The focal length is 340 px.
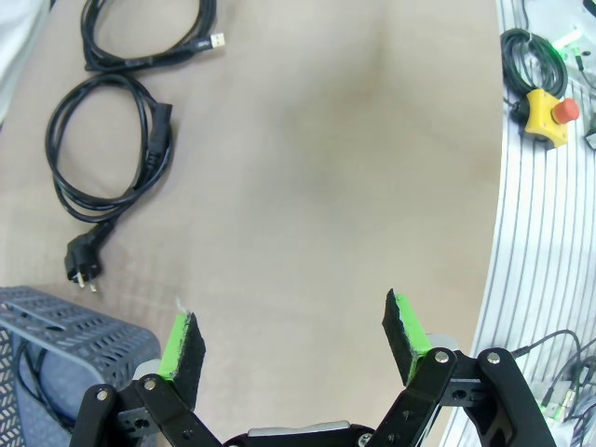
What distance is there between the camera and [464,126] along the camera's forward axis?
0.315 meters

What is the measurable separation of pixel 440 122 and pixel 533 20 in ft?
1.512

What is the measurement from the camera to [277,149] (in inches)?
12.05

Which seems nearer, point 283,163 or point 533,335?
point 283,163

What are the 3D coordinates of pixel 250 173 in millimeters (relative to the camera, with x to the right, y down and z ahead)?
(-44, -50, 304)

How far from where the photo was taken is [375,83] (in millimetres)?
313

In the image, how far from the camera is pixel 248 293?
0.300m

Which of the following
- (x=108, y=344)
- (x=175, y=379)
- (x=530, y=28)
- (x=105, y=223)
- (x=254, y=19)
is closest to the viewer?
(x=175, y=379)

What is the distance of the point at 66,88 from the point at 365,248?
1.226 feet

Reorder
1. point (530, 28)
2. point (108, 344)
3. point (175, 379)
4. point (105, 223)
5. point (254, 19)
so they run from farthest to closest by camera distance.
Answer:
point (530, 28), point (254, 19), point (105, 223), point (108, 344), point (175, 379)

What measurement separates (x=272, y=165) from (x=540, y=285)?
1.588ft

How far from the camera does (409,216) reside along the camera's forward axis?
0.309 meters

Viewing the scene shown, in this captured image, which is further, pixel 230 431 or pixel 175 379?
pixel 230 431

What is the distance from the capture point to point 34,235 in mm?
292

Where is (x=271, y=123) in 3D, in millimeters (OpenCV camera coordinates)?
(-26, -99, 307)

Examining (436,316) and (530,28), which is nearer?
(436,316)

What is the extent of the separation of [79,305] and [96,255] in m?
0.062

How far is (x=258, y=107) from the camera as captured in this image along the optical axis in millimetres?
307

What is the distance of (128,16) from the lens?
1.001 feet

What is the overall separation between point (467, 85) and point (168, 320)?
1.300 ft

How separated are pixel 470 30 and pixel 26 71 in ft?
1.838

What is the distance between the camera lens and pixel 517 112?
45.4 centimetres

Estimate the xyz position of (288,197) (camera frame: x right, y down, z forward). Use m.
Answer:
(-0.010, -0.028, 0.305)
